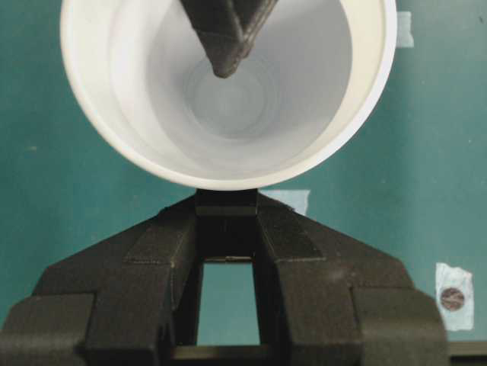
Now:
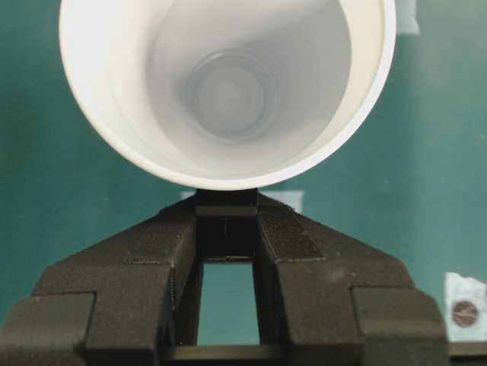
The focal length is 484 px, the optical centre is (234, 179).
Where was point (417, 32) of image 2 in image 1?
[411, 45]
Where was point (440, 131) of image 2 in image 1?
[432, 136]
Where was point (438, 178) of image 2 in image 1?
[430, 178]
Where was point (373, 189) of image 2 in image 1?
[371, 189]
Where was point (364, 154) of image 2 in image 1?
[363, 157]
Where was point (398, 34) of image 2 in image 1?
[394, 47]
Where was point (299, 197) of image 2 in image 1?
[303, 195]
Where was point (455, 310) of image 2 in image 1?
[443, 296]
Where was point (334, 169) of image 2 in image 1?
[336, 171]
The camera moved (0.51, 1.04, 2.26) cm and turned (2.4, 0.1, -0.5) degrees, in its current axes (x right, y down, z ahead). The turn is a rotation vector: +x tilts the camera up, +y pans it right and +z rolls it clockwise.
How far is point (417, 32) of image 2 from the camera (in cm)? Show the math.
In image 1: (411, 45)
Lens distortion: small
Corrected for the turn = (411, 45) rotated by (-2.4, -0.1, 0.5) degrees = (409, 68)
Parallax in y = 68 − 32 = 36 px
Pixels from centre = 68 − 179 = -111 px
Depth = (focal length × move down − pixels from centre × move ahead) ÷ parallax = (484 × 1.04 − (-111) × 2.26) ÷ 36 = (503.36 − (-250.86)) ÷ 36 = 754.22 ÷ 36 = 21.0 cm
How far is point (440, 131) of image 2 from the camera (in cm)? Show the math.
In image 1: (432, 136)
Lens distortion: small
Corrected for the turn = (432, 136) rotated by (-2.4, -0.1, 0.5) degrees = (431, 158)
Parallax in y = 158 − 131 = 27 px
Pixels from centre = 158 − 179 = -21 px
Depth = (focal length × move down − pixels from centre × move ahead) ÷ parallax = (484 × 1.04 − (-21) × 2.26) ÷ 27 = (503.36 − (-47.46)) ÷ 27 = 550.82 ÷ 27 = 20.4 cm
